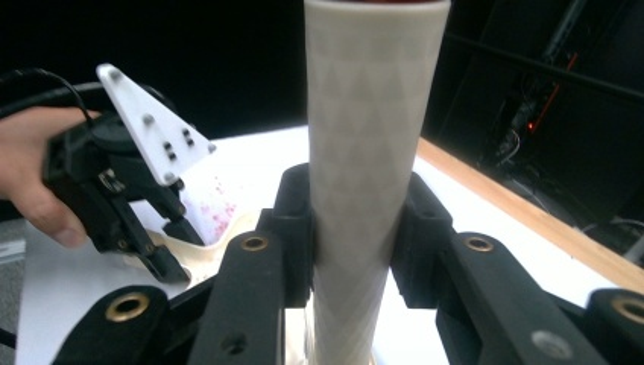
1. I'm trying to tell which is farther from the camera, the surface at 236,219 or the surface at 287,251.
the surface at 236,219
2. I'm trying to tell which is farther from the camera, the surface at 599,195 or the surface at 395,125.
the surface at 599,195
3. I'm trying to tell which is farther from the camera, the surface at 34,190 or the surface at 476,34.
the surface at 476,34
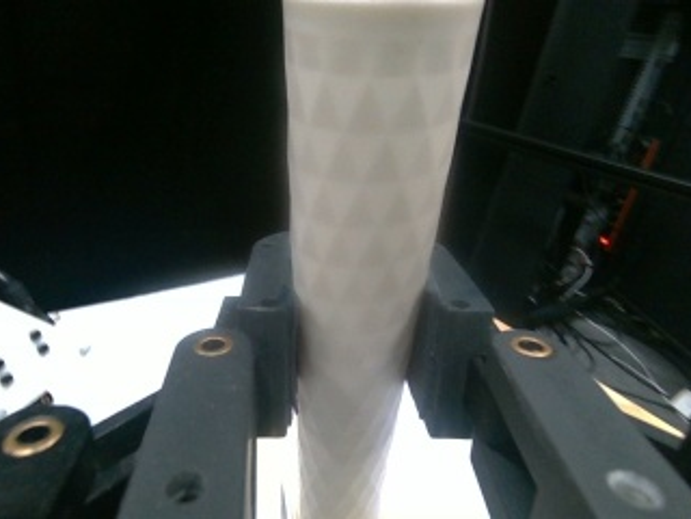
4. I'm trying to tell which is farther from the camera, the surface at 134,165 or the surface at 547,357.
the surface at 134,165
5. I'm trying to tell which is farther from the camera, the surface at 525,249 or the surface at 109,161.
the surface at 525,249
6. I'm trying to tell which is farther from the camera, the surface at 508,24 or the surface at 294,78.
the surface at 508,24
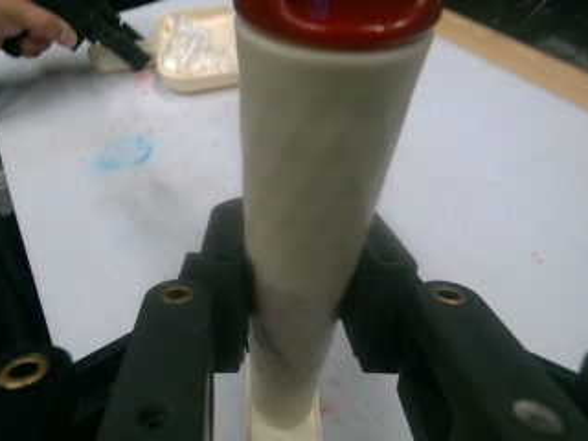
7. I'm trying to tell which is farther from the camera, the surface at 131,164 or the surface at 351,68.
the surface at 131,164
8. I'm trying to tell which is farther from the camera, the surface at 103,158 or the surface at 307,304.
the surface at 103,158
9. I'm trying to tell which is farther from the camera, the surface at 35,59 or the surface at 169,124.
the surface at 35,59
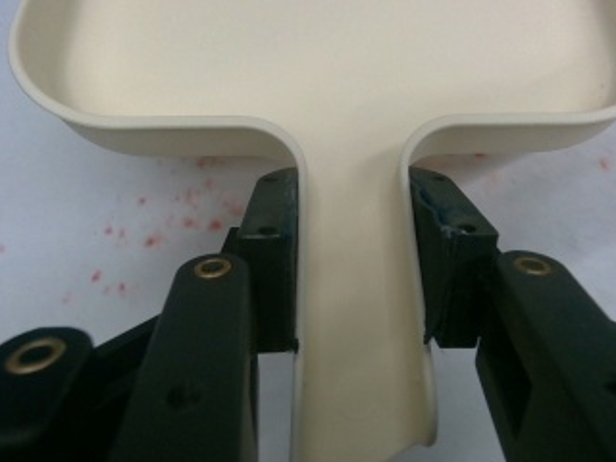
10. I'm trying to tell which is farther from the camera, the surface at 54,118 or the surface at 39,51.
the surface at 54,118
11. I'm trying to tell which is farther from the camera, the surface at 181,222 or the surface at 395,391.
the surface at 181,222
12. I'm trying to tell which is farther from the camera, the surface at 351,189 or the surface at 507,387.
the surface at 351,189
